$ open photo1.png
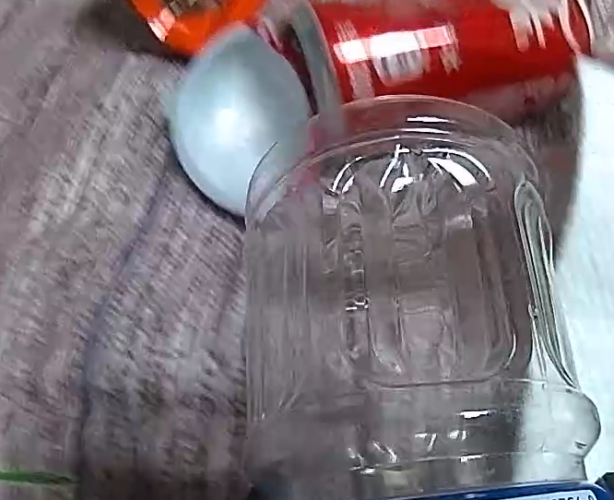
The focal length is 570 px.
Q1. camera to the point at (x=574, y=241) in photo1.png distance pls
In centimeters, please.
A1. 11.9 centimeters

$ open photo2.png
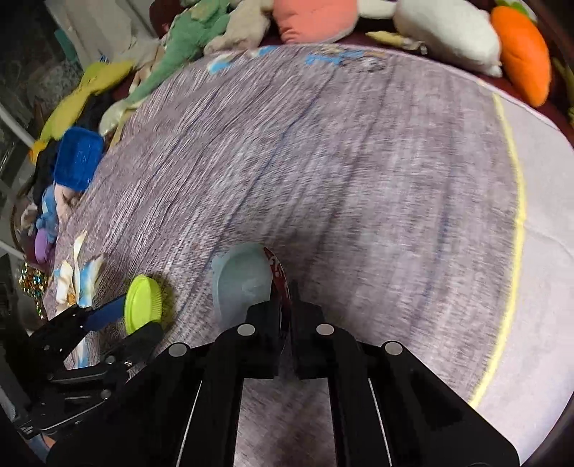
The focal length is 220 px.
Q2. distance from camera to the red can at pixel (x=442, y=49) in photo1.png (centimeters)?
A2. 15.1 centimeters

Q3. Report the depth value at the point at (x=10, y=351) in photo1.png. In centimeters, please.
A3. 15.5 centimeters

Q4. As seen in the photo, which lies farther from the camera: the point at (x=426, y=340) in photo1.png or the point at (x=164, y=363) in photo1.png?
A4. The point at (x=164, y=363) in photo1.png

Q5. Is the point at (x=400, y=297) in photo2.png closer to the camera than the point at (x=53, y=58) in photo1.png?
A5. Yep

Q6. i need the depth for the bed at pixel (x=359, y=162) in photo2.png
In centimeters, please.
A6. 17.4 centimeters

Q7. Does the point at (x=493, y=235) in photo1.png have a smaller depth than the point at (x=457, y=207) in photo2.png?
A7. Yep

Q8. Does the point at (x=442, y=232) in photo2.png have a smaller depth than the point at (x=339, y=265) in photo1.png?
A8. Nope

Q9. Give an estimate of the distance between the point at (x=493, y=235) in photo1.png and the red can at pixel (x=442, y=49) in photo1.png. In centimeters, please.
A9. 7.9 centimeters

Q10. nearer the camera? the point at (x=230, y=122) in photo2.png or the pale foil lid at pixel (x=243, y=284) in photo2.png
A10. The pale foil lid at pixel (x=243, y=284) in photo2.png

